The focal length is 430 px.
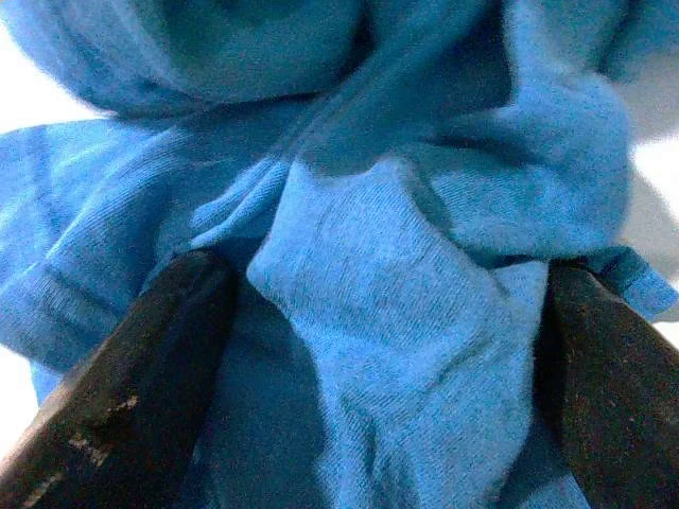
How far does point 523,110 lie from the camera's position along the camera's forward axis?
7.4 cm

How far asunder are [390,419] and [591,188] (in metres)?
0.054

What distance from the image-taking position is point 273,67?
7.9 cm

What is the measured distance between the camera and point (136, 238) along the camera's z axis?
0.090m

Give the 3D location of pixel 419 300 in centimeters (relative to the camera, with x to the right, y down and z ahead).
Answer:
(1.1, 0.7, 6.8)

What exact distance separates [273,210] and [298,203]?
0.033 feet

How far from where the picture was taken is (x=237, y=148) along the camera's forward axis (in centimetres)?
9.3

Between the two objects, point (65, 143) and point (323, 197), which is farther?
point (65, 143)

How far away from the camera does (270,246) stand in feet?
0.274

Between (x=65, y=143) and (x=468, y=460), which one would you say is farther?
(x=65, y=143)

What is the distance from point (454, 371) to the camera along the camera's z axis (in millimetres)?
68

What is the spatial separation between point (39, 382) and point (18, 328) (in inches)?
0.54

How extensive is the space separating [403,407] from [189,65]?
66 millimetres

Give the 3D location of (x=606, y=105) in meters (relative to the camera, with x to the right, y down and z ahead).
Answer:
(0.044, -0.026, 0.073)

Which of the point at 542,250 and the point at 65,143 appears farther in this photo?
the point at 65,143

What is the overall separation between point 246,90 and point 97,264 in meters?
0.045

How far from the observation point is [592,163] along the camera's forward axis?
0.248 ft

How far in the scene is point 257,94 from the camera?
3.33 inches

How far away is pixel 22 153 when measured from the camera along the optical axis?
10.5 centimetres

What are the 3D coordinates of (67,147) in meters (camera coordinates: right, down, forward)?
(-0.068, -0.026, 0.103)

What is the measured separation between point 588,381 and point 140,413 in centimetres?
6.8
